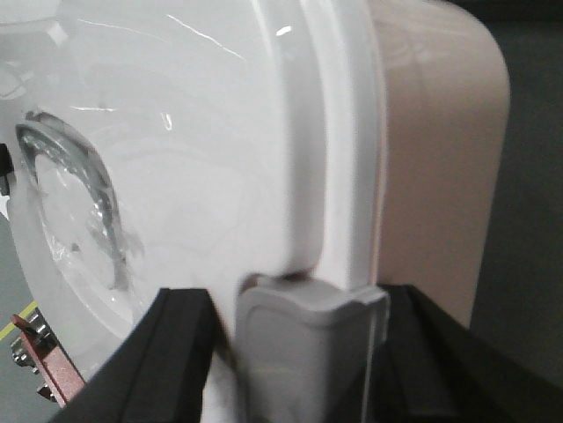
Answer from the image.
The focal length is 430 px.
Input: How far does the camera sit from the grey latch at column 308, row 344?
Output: 0.085 m.
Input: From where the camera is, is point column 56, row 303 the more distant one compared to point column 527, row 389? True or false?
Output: True.
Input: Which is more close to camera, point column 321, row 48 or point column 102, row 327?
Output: Point column 321, row 48.
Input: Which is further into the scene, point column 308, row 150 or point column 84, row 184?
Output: Point column 84, row 184.
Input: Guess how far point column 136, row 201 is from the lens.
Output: 0.135 m.
